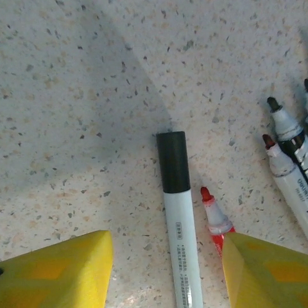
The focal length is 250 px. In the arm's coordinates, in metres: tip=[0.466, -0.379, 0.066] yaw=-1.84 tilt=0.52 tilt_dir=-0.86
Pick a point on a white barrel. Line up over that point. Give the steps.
White barrel: pixel (183, 250)
Going straight down, the gripper lands at: (141, 211)
Offset right in the picture ≈ 0.019 m
Offset up in the picture ≈ -0.019 m
Picture right, in the arm's axes = (cos(yaw), sin(yaw)) = (cos(-1.84), sin(-1.84)) = (-0.266, -0.964)
Picture up, in the arm's axes = (-sin(yaw), cos(yaw)) = (0.964, -0.266)
Move = offset right × picture right + offset up × picture up = 0.019 × (-0.266, -0.964) + (-0.019) × (0.964, -0.266) = (-0.023, -0.013) m
New position = tip + move = (0.466, -0.379) + (-0.023, -0.013) = (0.443, -0.392) m
Distance to move = √((-0.023)² + (-0.013)²) = 0.026 m
Lined up before moving (within 0.02 m)? 0.026 ≥ 0.02, so no
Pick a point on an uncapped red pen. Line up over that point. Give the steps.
Uncapped red pen: pixel (215, 215)
Going straight down, the gripper lands at: (141, 211)
Offset right in the picture ≈ 0.044 m
Offset up in the picture ≈ -0.005 m
Picture right, in the arm's axes = (cos(yaw), sin(yaw)) = (cos(-1.84), sin(-1.84)) = (-0.266, -0.964)
Picture up, in the arm's axes = (-sin(yaw), cos(yaw)) = (0.964, -0.266)
Move = offset right × picture right + offset up × picture up = 0.044 × (-0.266, -0.964) + (-0.005) × (0.964, -0.266) = (-0.017, -0.041) m
New position = tip + move = (0.466, -0.379) + (-0.017, -0.041) = (0.449, -0.420) m
Distance to move = √((-0.017)² + (-0.041)²) = 0.044 m
Lined up before moving (within 0.02 m)? 0.044 ≥ 0.02, so no
